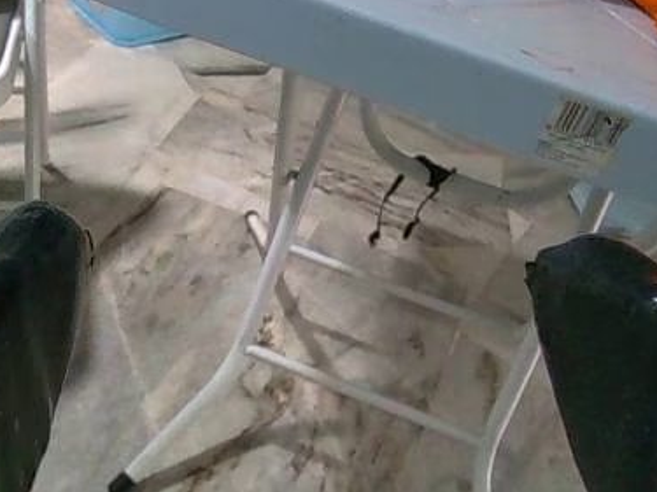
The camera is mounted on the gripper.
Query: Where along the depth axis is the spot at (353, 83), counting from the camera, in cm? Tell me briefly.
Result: Along the camera's viewing axis, the spot at (353, 83) is 34.3 cm out.
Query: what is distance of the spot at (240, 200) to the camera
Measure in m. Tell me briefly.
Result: Relative to the camera, the spot at (240, 200) sits at a depth of 1.356 m.
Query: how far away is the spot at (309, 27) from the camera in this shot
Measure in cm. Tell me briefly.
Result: The distance between the lens and the spot at (309, 27) is 33.4 cm.
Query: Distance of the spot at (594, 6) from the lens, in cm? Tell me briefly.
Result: The distance from the camera to the spot at (594, 6) is 41.5 cm.
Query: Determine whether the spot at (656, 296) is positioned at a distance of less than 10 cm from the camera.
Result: Yep
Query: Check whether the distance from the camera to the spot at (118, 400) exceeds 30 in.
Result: Yep
